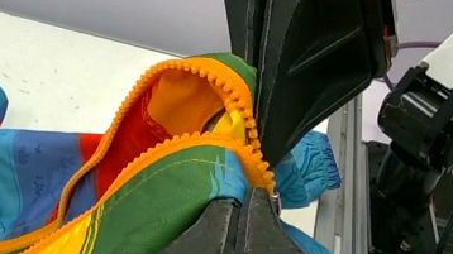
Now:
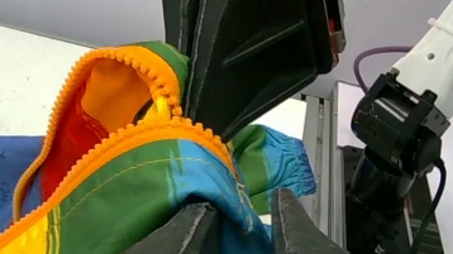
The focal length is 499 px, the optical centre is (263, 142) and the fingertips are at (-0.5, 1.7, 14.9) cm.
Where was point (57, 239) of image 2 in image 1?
[95, 233]
